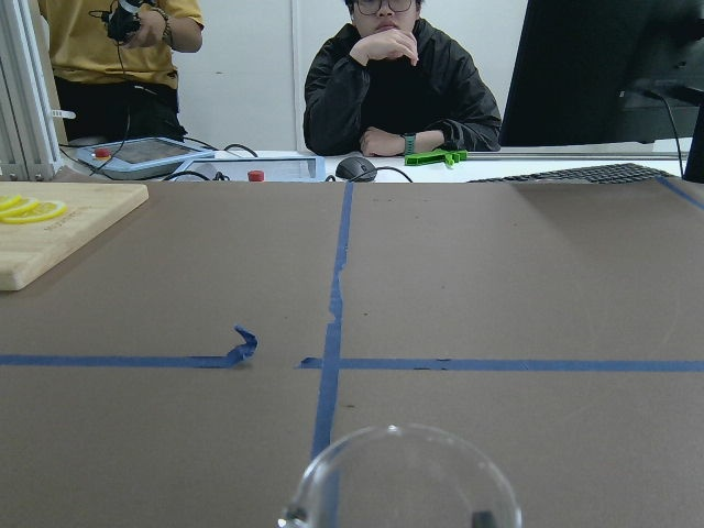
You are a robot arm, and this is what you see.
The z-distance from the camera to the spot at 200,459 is 232 mm.
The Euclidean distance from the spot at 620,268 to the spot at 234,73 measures 2303 mm.
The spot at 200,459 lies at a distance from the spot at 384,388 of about 101 mm.
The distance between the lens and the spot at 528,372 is 293 mm.
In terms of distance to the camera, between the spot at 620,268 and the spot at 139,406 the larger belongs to the spot at 620,268.
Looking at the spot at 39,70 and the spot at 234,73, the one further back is the spot at 234,73.
